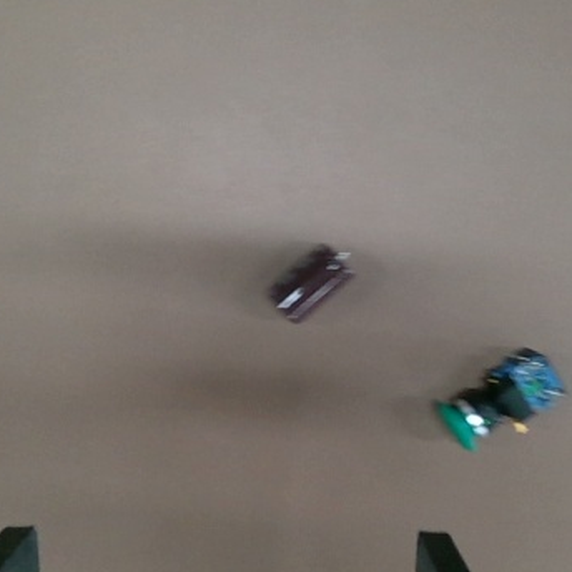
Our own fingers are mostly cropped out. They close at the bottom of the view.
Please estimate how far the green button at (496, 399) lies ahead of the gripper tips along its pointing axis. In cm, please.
The green button at (496, 399): 26.8 cm.
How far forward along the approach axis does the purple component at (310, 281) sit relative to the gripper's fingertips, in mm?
Roughly 264 mm ahead of the tips.
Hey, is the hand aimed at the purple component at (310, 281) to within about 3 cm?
no
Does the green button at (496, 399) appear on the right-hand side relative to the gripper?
yes
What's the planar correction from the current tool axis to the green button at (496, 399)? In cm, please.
You'd move 16.3 cm right and 3.2 cm down.
